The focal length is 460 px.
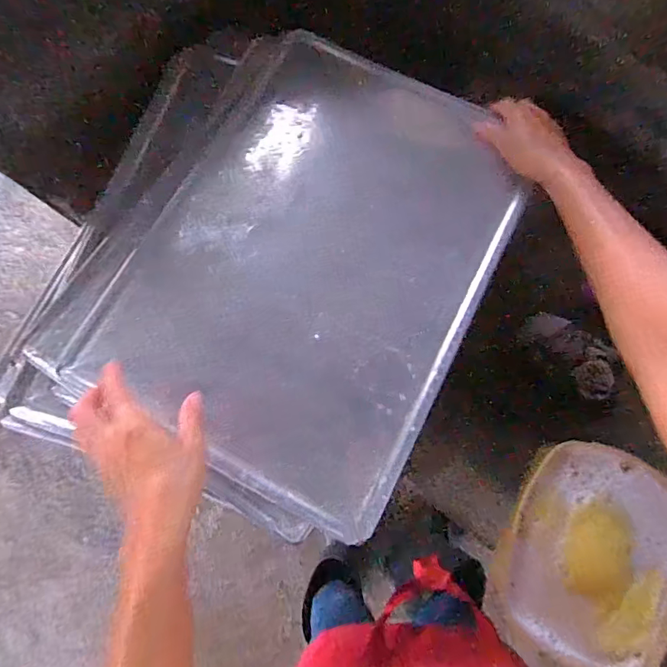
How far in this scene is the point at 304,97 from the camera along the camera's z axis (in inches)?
19.53

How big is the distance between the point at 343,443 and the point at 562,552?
26.1 cm

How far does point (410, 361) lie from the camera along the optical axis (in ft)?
1.44

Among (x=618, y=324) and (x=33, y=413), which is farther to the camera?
(x=33, y=413)

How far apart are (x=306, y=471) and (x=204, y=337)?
0.524ft

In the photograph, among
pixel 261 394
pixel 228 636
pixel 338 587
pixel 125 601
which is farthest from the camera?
pixel 228 636

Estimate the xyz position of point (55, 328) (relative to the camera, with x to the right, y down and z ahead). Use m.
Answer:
(-0.268, -0.008, 0.473)

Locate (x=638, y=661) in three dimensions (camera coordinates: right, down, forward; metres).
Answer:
(0.291, 0.310, 0.438)

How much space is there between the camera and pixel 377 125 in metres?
0.50

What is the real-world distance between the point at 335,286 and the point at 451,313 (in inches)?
4.70

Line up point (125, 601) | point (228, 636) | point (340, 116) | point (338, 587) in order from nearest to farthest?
point (125, 601), point (340, 116), point (338, 587), point (228, 636)

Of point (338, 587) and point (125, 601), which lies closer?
point (125, 601)

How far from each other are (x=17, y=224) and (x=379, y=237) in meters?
1.35

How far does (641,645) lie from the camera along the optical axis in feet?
1.45

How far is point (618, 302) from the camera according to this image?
345 mm

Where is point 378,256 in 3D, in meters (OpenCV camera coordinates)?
(0.049, -0.083, 0.478)

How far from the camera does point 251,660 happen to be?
1.15 meters

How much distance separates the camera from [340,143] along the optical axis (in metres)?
0.50

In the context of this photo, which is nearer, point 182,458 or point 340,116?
point 182,458

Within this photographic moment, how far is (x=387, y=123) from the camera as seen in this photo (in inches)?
19.68

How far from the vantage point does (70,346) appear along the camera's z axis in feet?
1.53

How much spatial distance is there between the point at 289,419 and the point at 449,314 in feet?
0.61

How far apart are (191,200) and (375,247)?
0.20 metres
